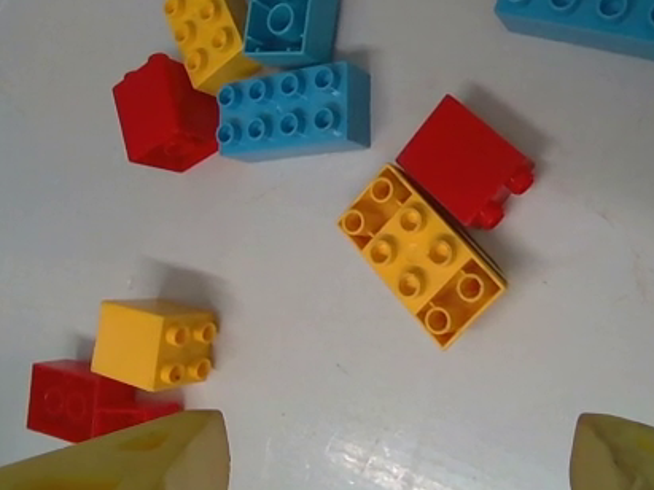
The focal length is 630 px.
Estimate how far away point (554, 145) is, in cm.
22.1
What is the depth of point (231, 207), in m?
0.285
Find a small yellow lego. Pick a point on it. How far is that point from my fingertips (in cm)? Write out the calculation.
Where the fingertips would meet: pixel (400, 443), depth ≈ 9.4 cm
Small yellow lego: pixel (151, 346), depth ≈ 25.6 cm
Forward = object depth - fingertip depth = 25.6 - 9.4 = 16.2 cm
Right of the fingertips ≈ -10.0 cm
Down from the fingertips ≈ 1.8 cm
Straight-line distance = √(forward² + right² + down²) = √(16.2² + (-10.0)² + 1.8²) = 19.1 cm
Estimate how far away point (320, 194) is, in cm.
26.4
